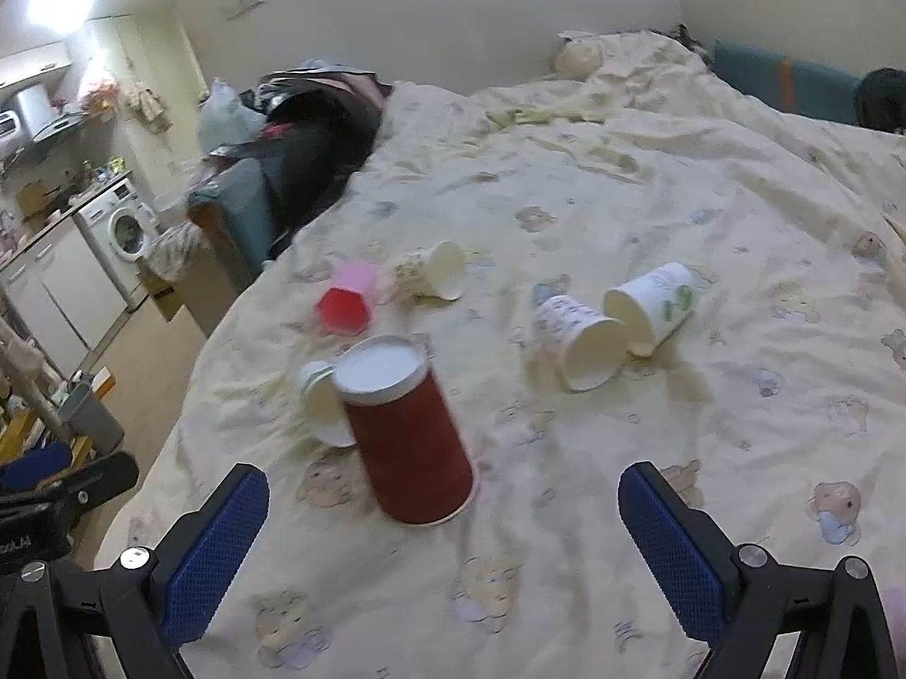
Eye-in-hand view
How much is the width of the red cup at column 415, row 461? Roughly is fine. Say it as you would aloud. six centimetres
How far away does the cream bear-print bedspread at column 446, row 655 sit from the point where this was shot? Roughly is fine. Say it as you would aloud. twenty-one centimetres
